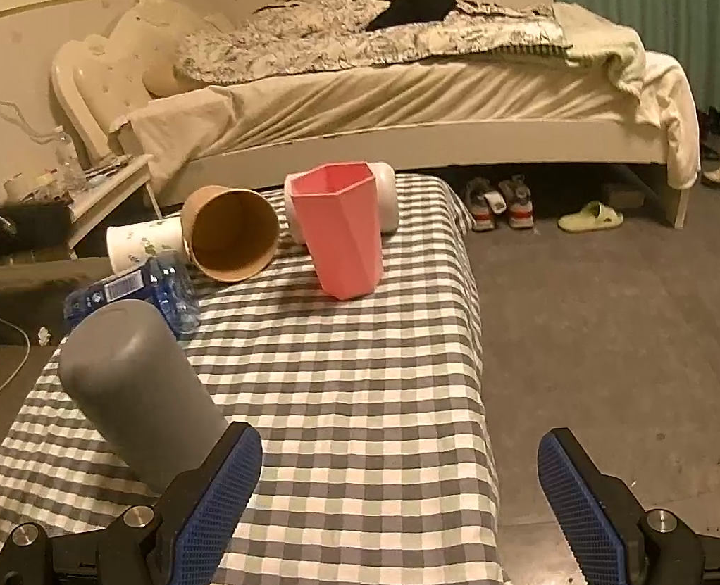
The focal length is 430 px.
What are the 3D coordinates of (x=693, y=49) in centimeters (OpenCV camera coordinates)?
(222.2, -173.7, 197.1)

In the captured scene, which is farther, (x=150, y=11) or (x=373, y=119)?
(x=150, y=11)

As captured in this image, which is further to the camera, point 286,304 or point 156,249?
point 156,249

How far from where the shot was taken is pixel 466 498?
0.643 feet

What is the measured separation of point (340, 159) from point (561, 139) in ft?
2.187

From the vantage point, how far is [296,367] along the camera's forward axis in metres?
0.298

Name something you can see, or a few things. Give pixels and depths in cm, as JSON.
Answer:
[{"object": "bed", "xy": [402, 109], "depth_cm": 119.1}, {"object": "grey cup", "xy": [138, 387], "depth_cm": 18.7}]

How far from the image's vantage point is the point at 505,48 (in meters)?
1.034

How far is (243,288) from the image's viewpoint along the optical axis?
39.2cm

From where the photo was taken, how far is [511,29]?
1.031 m

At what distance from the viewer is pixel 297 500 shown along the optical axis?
21.5 cm

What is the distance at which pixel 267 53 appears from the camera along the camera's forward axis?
4.535ft

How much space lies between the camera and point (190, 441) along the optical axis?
0.217m

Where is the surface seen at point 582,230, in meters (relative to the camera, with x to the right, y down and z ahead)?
(0.735, -0.215, 1.302)

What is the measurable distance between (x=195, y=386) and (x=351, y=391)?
0.323 feet

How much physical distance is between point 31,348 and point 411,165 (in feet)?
3.699

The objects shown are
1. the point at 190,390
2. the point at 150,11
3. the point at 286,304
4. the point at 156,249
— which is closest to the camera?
the point at 190,390

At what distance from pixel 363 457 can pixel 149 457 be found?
120 mm
